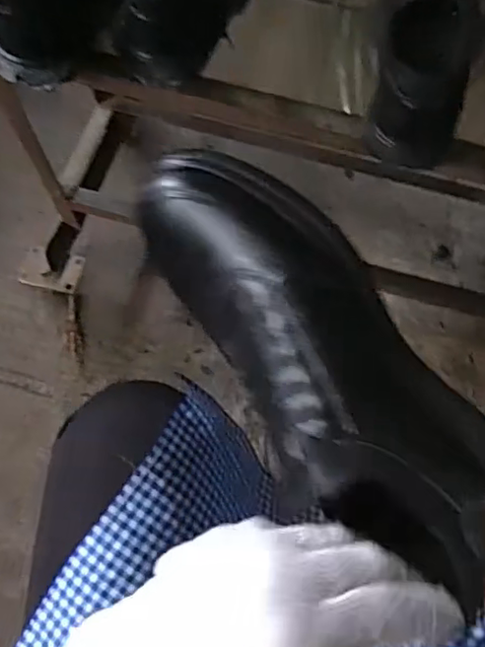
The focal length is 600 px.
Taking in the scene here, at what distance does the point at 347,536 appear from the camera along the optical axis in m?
0.276

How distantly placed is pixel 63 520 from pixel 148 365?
1.736ft

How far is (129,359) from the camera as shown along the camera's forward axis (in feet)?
3.466

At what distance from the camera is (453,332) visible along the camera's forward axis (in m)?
1.087

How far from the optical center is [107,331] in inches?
42.09

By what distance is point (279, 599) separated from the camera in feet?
0.760

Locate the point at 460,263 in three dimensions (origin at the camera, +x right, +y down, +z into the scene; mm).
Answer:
(407, -111, 1107)

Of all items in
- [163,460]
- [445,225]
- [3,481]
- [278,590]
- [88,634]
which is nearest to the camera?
[278,590]

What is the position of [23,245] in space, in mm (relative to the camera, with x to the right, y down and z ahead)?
(-427, -154, 1192)

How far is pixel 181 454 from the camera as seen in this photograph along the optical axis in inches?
20.09

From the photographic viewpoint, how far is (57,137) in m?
1.420

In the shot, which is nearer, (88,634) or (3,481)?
(88,634)

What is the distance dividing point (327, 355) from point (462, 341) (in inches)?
33.22

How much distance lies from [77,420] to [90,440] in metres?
0.021

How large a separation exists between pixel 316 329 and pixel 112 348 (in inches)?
31.05

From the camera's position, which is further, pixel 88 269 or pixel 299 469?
pixel 88 269

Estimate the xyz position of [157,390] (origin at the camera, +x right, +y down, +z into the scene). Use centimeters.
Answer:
(-7.9, 6.2, 56.9)

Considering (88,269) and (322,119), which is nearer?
(322,119)

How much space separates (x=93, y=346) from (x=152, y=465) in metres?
0.604

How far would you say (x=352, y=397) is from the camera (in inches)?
12.39

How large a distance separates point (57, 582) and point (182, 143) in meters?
0.828

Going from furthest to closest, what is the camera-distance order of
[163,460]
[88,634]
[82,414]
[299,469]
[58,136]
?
[58,136] > [82,414] > [163,460] > [299,469] > [88,634]

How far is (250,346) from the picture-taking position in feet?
1.049
